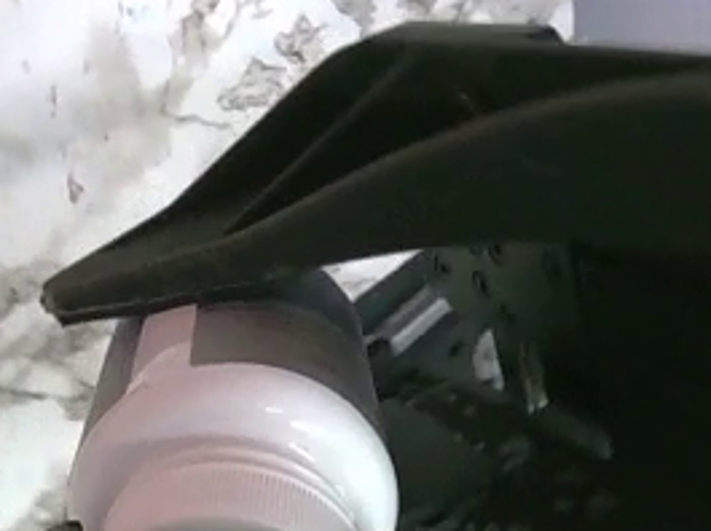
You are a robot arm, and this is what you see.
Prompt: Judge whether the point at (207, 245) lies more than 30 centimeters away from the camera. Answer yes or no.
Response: No.

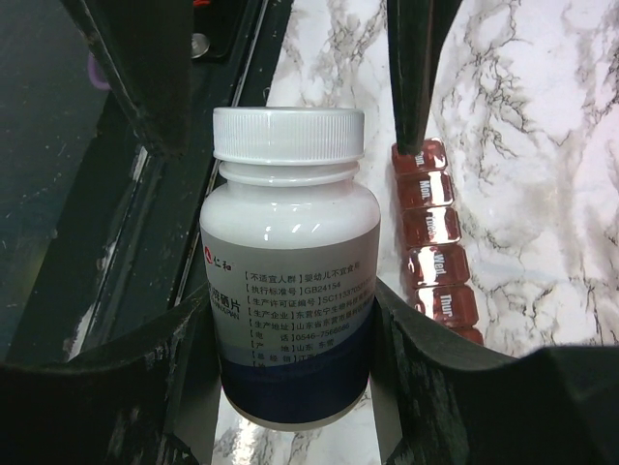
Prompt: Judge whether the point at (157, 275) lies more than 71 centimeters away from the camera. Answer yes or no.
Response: No.

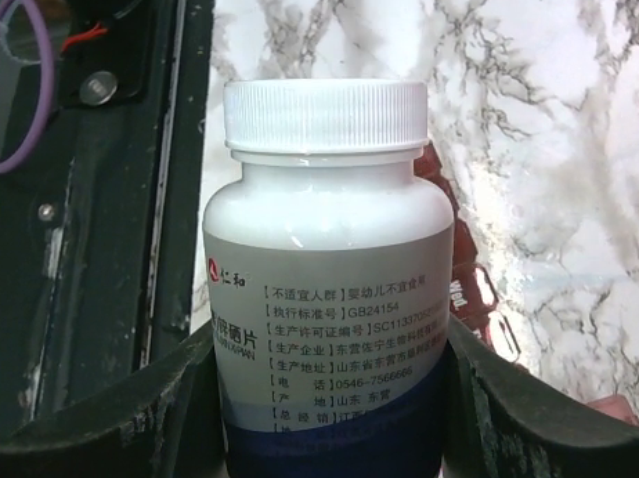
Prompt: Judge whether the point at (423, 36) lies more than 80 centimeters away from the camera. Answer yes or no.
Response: No.

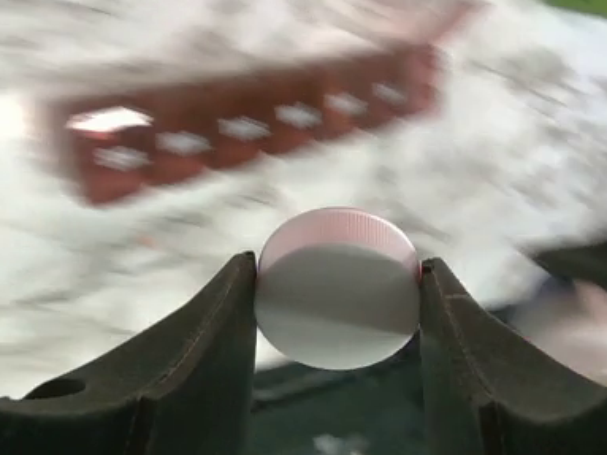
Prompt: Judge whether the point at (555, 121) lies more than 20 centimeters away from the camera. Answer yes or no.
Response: Yes.

